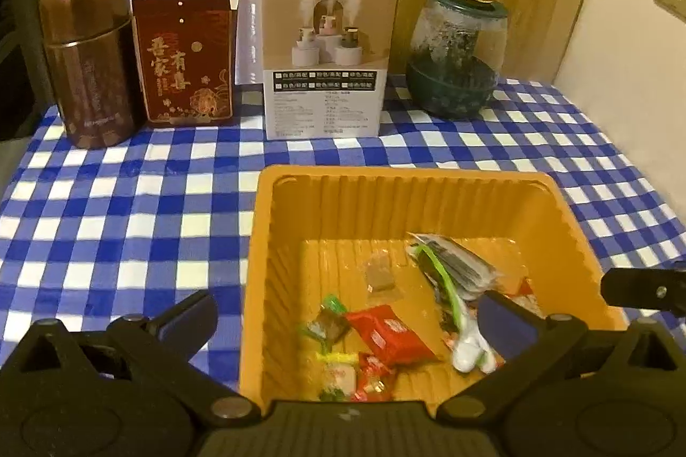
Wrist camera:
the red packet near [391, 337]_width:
0.031m
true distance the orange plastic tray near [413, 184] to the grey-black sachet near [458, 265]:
0.079m
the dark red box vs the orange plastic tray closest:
The orange plastic tray
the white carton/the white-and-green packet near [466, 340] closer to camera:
The white-and-green packet
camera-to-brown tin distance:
0.333m
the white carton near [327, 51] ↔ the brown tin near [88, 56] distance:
0.257m
